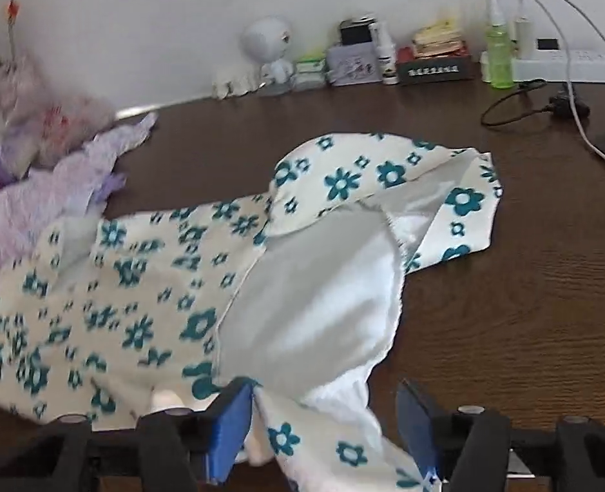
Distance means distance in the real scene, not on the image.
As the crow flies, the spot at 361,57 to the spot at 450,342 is 558 mm.
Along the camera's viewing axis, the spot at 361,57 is 716 mm out.
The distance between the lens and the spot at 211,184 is 572 mm.
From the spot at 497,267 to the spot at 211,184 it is 360 mm.
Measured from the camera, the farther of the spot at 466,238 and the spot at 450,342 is the spot at 466,238.
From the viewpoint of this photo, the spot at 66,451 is 73 mm away.
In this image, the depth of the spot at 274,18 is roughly 770 mm.
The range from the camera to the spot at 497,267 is 329 mm.
